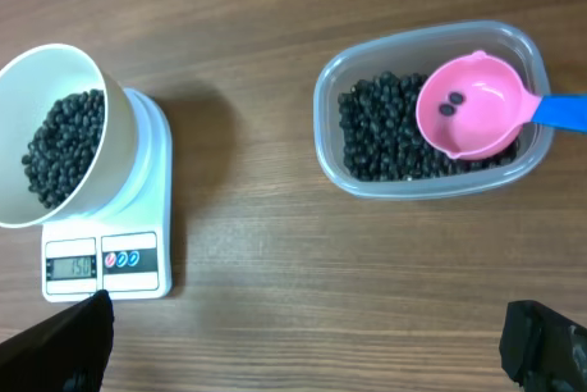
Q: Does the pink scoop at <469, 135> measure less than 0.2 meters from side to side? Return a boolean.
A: true
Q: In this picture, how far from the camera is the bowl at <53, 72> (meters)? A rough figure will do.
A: about 0.40 meters
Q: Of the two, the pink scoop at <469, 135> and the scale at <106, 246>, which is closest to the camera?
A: the pink scoop
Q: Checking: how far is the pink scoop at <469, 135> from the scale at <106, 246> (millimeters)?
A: about 353 millimeters
